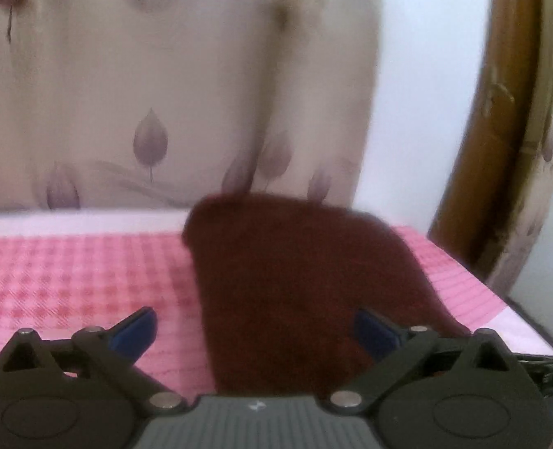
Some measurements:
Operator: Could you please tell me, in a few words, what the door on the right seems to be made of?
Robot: Brown wood, it seems.
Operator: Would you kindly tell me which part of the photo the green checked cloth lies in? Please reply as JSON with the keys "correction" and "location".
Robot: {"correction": "The checked cloth is pink, not green.", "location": "across the middle and lower part of the photo, beneath the dark item"}
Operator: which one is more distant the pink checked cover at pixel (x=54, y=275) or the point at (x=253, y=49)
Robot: the point at (x=253, y=49)
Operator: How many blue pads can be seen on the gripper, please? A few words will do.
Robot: Two blue pads.
